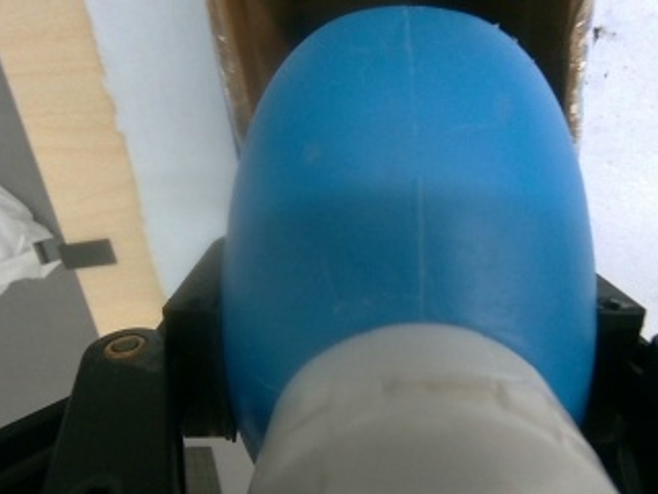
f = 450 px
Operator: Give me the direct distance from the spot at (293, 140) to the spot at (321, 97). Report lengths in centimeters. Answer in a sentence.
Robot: The estimated distance from the spot at (321, 97) to the spot at (293, 140) is 0.9 centimeters.
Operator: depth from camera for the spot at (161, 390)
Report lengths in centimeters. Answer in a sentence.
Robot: Seen from the camera, the spot at (161, 390) lies at a depth of 6.3 centimeters.
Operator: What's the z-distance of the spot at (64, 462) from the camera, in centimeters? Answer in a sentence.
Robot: The camera is separated from the spot at (64, 462) by 5.2 centimeters.
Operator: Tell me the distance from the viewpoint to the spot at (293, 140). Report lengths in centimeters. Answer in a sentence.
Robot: In this image, the depth of the spot at (293, 140) is roughly 7.4 centimeters.
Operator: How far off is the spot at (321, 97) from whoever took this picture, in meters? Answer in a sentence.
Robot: The spot at (321, 97) lies at roughly 0.074 meters from the camera.
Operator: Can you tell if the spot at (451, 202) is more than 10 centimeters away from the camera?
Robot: No
